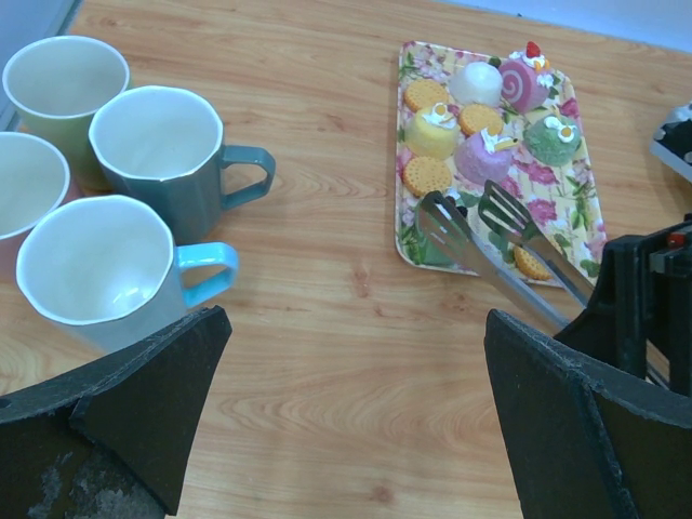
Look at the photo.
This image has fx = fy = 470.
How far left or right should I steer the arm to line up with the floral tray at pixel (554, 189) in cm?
21.1cm to the right

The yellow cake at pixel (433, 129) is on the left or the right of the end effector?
right

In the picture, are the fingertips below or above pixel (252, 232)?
below

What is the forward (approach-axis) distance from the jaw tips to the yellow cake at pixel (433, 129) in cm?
31.4cm

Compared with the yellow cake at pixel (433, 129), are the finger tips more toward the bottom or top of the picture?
bottom

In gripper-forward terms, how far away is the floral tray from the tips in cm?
29.0cm

